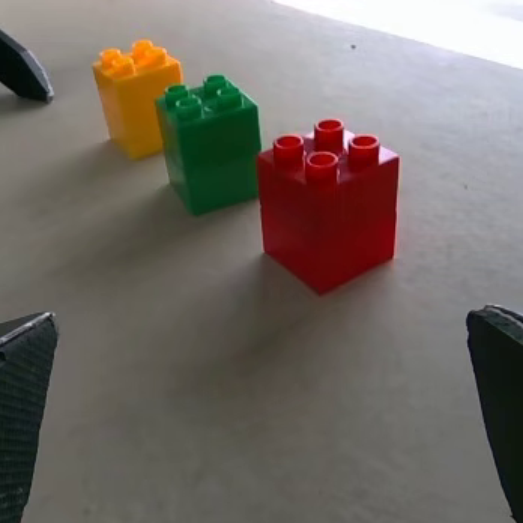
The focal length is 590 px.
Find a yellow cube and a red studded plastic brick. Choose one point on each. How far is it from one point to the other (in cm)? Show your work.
Yellow cube: at (129, 81), depth ≈ 25.3 cm
Red studded plastic brick: at (328, 181), depth ≈ 16.5 cm
Offset across the image ≈ 8.8 cm
Depth offset = 25.3 - 16.5 = 8.8 cm
Straight-line distance = sqrt(offset across the image^2 + depth offset^2) = sqrt(8.8^2 + 8.8^2) = 12.4 cm
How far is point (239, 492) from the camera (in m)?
0.134
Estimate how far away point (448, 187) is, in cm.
21.5
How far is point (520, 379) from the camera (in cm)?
8.1
